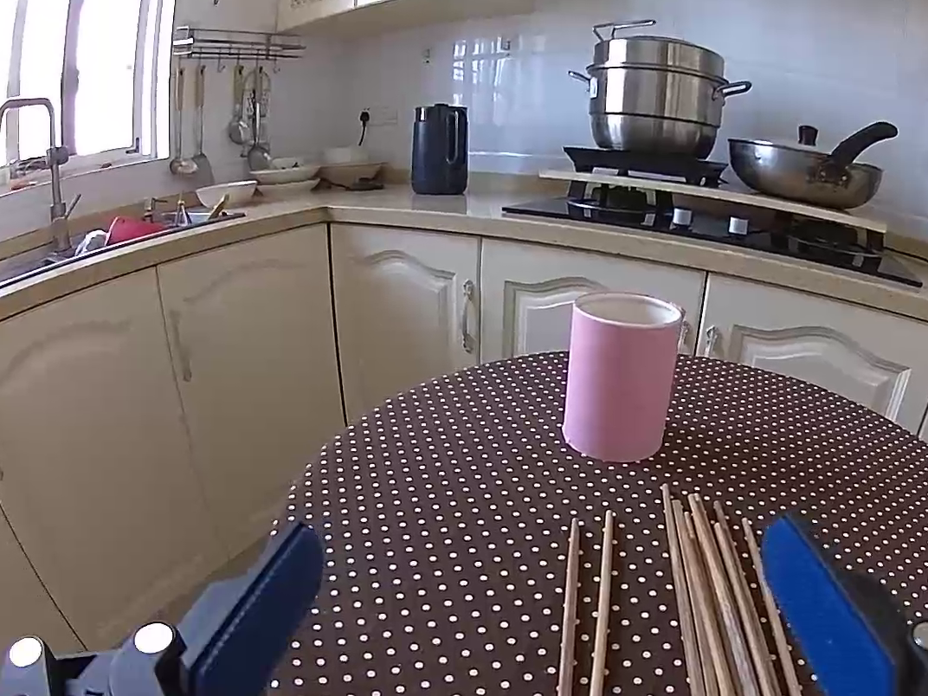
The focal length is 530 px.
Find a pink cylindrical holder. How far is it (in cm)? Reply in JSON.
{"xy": [620, 377], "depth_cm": 37.1}
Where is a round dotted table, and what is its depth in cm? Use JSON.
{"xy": [448, 486], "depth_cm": 36.0}
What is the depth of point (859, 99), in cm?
99.3
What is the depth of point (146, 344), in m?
0.743
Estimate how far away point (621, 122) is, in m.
0.939
